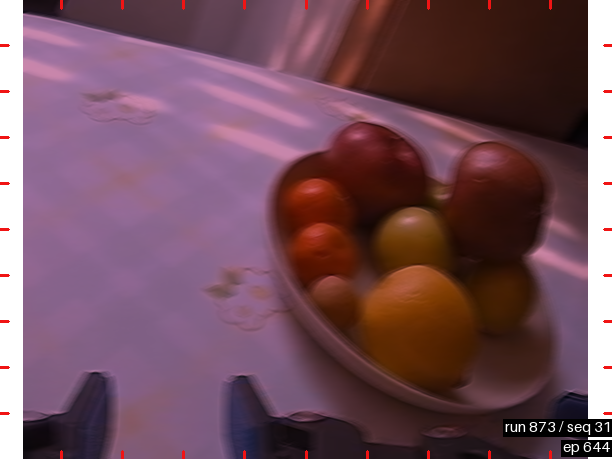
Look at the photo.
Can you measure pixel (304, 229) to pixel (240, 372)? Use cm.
8.7
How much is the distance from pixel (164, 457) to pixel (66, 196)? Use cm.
15.5
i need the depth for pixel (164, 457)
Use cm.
23.9
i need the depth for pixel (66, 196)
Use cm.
32.0
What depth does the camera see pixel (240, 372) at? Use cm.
28.7
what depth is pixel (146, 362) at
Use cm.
26.8
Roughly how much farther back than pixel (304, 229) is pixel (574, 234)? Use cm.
20.9
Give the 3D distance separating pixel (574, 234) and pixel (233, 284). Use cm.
36.3
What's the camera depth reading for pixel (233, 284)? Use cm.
32.5
